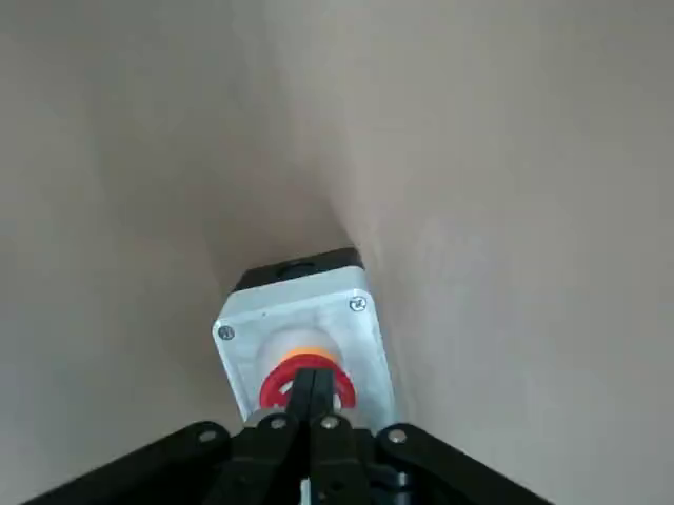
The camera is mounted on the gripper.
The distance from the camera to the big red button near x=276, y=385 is 16.1 cm.
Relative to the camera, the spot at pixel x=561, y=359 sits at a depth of 26.1 cm.
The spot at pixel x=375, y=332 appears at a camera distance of 17.6 cm.
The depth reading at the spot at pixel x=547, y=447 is 28.2 cm.
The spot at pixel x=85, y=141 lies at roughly 21.2 cm from the camera.
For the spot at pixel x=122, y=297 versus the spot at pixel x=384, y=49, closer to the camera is the spot at pixel x=384, y=49.
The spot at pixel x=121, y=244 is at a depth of 22.9 cm.
